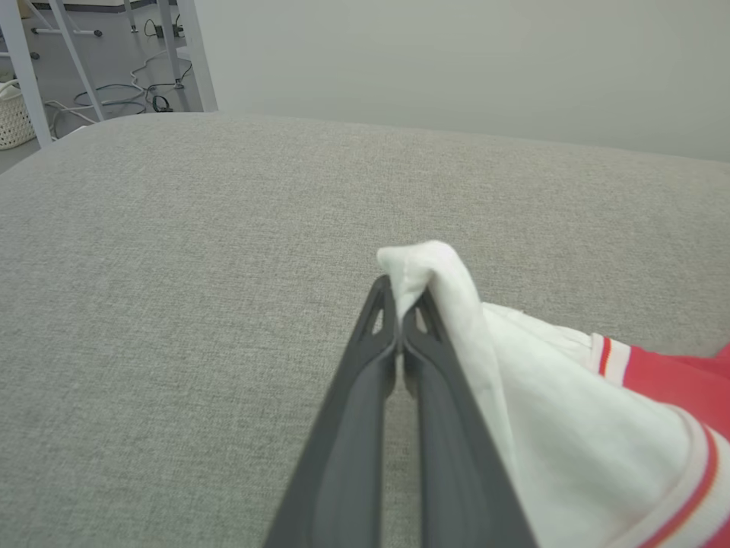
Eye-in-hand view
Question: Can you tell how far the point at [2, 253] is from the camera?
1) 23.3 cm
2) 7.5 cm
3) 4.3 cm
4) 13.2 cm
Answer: 1

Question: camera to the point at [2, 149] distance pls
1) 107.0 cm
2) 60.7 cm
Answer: 1

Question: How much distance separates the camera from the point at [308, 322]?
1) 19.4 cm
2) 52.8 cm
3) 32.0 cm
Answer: 1

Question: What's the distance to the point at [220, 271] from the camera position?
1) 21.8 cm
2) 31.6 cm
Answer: 1

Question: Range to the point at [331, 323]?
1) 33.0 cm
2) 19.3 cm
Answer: 2

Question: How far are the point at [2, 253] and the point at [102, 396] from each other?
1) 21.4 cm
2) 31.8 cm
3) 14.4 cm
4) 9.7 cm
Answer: 3

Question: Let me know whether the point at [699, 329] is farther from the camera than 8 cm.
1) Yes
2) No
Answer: 1

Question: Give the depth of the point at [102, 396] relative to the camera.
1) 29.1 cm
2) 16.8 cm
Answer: 2

